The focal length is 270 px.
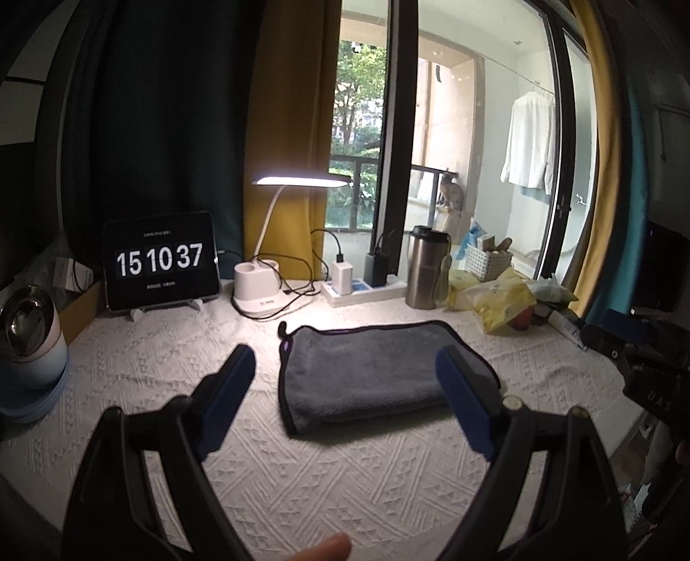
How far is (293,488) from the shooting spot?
0.606 feet

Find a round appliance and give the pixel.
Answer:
(26, 337)

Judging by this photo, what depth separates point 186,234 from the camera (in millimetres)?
460

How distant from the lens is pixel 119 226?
1.239 ft

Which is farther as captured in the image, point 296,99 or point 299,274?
point 299,274

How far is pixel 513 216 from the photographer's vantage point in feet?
7.034

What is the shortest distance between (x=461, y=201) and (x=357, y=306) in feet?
6.841

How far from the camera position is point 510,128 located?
148.6cm

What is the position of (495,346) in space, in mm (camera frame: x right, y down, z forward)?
(276, 122, 409)

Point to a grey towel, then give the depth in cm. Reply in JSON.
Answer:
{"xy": [367, 370], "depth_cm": 33.5}

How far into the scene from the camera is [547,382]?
0.998 ft

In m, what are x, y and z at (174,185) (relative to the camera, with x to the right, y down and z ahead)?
(-0.349, -0.193, 0.445)

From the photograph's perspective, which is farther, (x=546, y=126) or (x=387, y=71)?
(x=546, y=126)

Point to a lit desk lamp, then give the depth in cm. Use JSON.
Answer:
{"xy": [258, 294], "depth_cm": 49.5}

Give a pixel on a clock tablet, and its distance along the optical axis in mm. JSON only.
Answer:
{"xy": [161, 261], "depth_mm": 427}

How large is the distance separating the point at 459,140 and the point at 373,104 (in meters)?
1.876

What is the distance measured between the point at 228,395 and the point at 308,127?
0.462 m

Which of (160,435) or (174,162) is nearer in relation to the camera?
(160,435)

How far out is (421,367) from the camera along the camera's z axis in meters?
0.351

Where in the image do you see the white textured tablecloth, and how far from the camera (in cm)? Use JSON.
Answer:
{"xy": [345, 474], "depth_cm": 20.4}

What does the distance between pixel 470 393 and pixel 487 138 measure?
2.576 meters

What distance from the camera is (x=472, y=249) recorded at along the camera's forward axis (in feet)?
1.998
